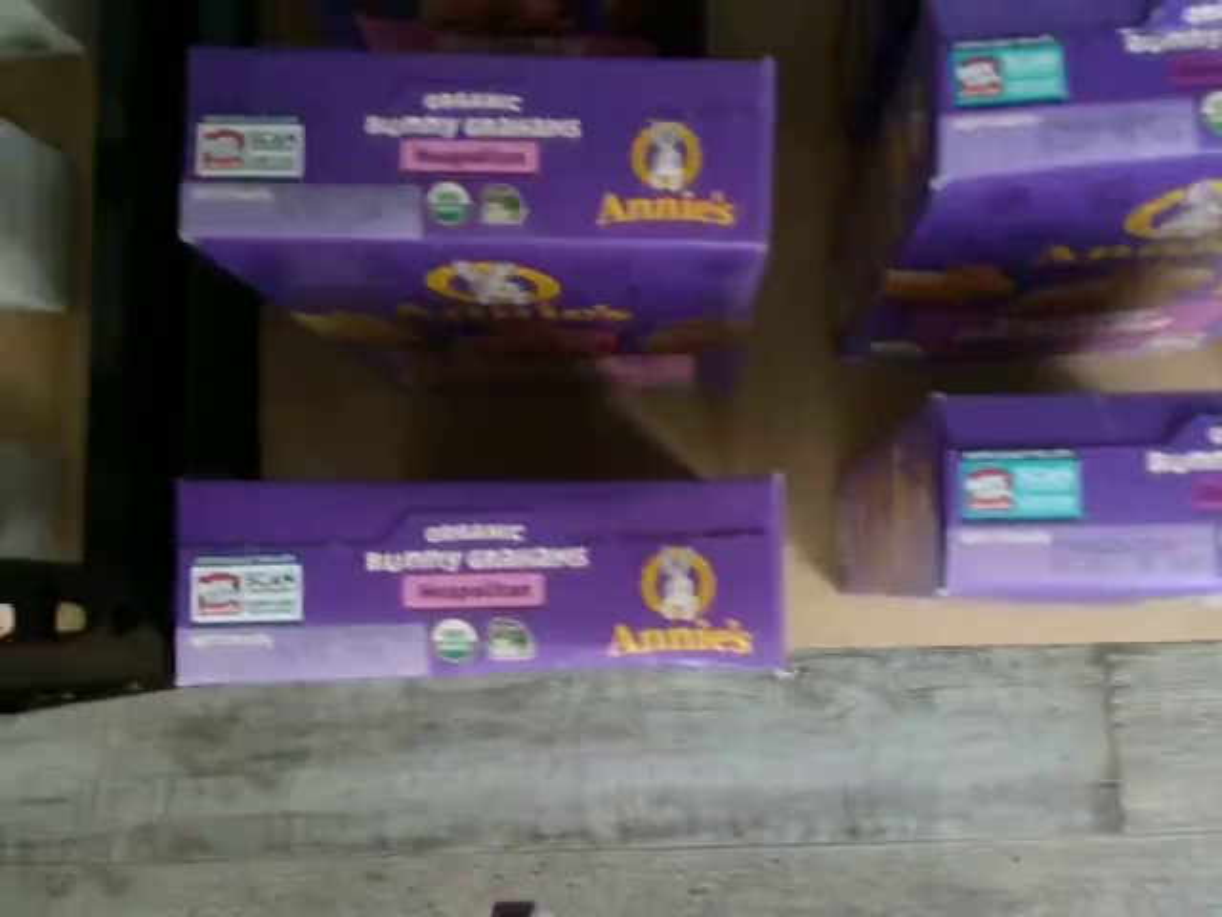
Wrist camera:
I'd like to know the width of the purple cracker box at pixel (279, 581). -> 1.6 inches.
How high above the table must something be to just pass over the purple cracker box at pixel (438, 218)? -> 11.1 inches.
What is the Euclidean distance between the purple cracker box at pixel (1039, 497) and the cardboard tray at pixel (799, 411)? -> 8.3 inches.
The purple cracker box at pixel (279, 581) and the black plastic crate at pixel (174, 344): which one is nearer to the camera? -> The purple cracker box.
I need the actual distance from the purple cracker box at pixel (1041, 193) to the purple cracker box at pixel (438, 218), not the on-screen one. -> 5.6 inches.
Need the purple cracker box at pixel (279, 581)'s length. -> 5.3 inches.
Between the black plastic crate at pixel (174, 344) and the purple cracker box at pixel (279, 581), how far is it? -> 7.8 inches.
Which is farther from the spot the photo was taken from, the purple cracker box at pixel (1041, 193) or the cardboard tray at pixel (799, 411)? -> The cardboard tray.
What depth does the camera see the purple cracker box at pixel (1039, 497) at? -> 9.9 inches.
